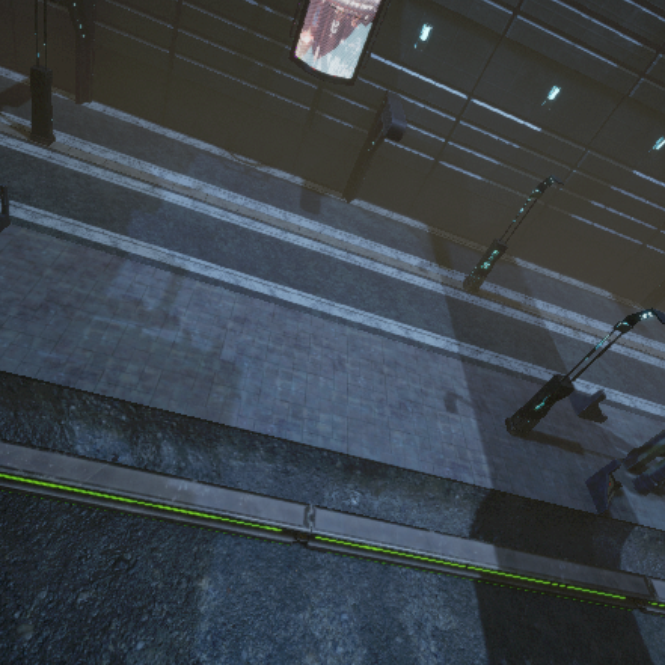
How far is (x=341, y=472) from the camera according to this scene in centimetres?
1246

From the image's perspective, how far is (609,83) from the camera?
19.8 metres

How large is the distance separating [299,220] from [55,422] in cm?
1221

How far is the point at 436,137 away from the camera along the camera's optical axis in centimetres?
2136

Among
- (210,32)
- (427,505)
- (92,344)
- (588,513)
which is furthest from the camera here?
(210,32)

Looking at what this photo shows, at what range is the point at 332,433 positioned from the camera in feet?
41.5

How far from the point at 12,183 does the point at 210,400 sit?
9883 mm

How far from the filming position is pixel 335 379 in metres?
14.1

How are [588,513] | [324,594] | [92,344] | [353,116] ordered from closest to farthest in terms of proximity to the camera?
1. [324,594]
2. [92,344]
3. [588,513]
4. [353,116]

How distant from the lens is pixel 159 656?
8.87 meters

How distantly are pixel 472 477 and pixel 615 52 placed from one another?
17620 mm

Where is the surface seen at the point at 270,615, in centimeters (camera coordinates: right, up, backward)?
(-129, -592, -1004)

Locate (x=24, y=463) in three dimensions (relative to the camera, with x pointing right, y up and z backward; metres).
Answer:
(-6.19, -2.64, -9.70)

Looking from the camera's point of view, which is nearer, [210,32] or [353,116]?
[210,32]

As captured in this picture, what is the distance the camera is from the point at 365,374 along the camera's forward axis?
48.3 feet

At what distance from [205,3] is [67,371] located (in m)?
15.1

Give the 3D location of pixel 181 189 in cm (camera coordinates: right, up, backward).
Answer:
(-571, 543, -1830)

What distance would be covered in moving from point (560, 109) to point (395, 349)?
13.4 metres

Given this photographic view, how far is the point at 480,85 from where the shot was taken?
791 inches

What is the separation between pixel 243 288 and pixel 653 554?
595 inches

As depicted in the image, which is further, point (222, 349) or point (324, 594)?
point (222, 349)

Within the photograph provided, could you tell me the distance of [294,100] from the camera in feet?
67.7
